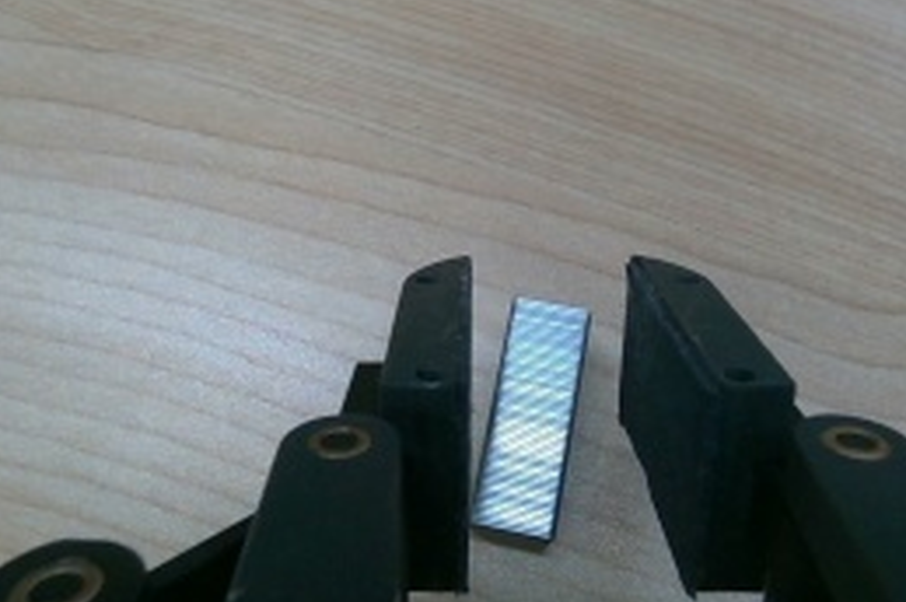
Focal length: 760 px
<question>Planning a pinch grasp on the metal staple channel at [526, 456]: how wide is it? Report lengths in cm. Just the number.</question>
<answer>1.2</answer>
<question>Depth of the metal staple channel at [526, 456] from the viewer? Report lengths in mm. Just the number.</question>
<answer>112</answer>
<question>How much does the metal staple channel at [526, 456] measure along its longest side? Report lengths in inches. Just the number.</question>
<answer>1.4</answer>
